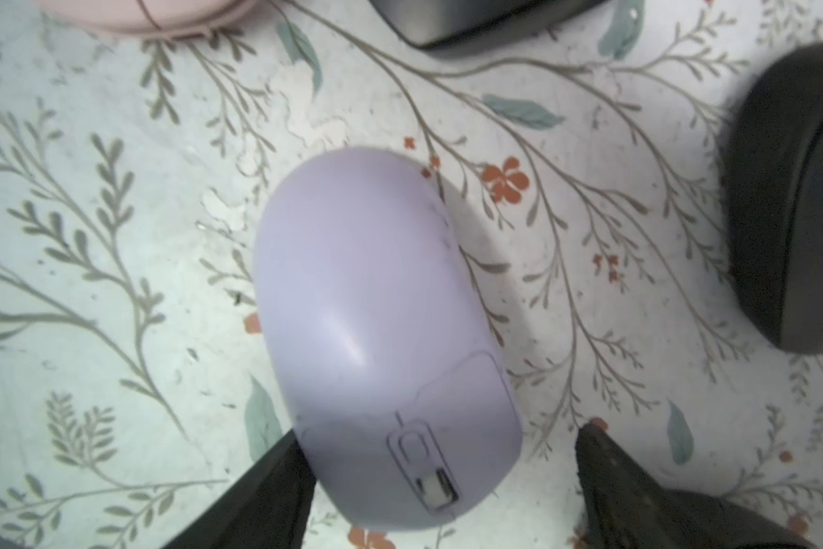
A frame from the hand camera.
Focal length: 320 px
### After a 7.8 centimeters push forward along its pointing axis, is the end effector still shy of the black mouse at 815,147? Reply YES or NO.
NO

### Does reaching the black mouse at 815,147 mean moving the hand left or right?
right

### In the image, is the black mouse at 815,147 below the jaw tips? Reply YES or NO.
NO

